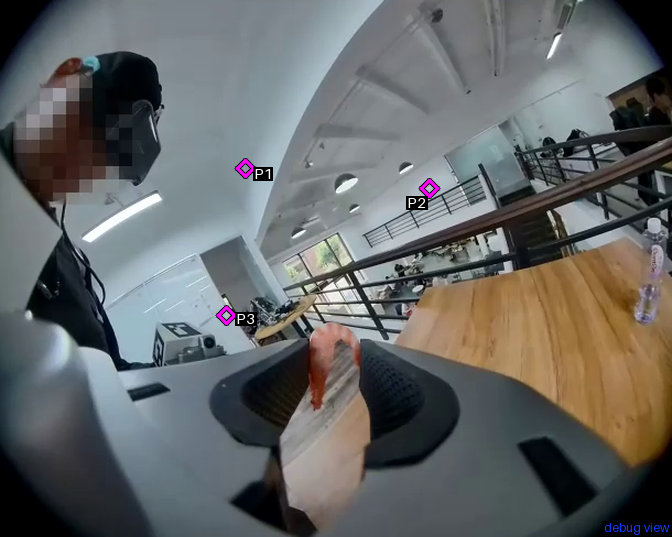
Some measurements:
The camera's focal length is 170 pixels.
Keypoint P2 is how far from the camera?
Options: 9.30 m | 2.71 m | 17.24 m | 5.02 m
5.02 m
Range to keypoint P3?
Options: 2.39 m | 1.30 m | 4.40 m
2.39 m
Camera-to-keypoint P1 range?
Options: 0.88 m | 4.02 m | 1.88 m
1.88 m
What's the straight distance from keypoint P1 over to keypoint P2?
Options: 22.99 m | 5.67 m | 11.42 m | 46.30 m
5.67 m
